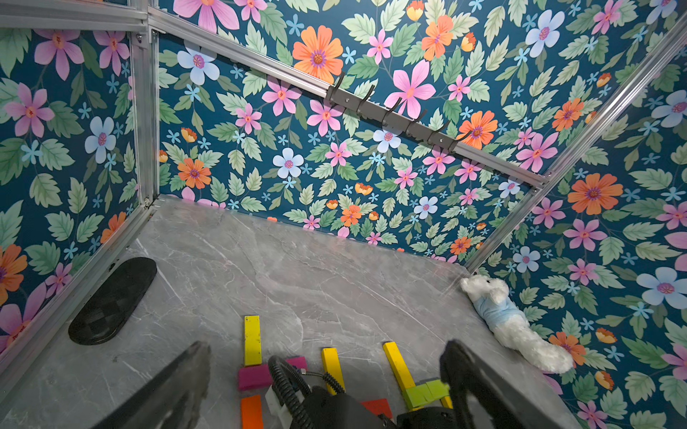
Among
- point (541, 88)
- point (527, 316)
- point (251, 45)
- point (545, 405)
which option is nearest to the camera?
point (251, 45)

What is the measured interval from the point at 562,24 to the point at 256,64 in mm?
724

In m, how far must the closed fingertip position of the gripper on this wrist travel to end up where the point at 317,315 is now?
0.490

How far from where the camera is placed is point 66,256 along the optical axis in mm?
444

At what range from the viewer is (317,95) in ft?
1.967

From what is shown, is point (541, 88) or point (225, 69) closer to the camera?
point (225, 69)

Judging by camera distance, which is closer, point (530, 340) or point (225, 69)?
point (225, 69)

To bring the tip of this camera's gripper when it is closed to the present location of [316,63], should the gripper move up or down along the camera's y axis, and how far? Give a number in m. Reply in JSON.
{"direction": "up", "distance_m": 0.383}

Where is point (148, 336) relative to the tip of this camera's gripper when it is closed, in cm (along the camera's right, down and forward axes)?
(-30.8, 13.9, 30.8)

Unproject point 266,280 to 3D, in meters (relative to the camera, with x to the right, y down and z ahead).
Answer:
(-0.158, 0.146, 0.577)

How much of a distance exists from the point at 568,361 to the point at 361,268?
0.561m

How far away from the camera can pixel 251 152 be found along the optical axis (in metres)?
0.661

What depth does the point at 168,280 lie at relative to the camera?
48.8 centimetres

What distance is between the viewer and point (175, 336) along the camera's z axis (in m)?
0.418

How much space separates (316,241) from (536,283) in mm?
743

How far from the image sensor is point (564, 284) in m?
0.728

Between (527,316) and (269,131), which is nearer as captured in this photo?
(269,131)

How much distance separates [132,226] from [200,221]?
14.4 centimetres

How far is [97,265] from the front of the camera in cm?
50.0

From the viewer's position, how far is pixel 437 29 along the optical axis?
0.547m

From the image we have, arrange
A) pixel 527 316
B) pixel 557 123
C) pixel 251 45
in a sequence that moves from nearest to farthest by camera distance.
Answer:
pixel 251 45 → pixel 557 123 → pixel 527 316

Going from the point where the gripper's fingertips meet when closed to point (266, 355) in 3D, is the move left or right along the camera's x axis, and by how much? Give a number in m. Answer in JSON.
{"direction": "left", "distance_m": 0.123}

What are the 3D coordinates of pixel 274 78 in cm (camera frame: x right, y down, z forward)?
(-13.6, -30.4, 56.9)

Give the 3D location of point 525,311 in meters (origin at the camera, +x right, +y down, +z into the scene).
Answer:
(0.656, 0.304, 0.814)

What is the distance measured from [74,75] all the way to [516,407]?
60.8cm

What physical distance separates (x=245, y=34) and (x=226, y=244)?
0.454 meters

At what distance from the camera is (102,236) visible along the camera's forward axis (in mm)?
532
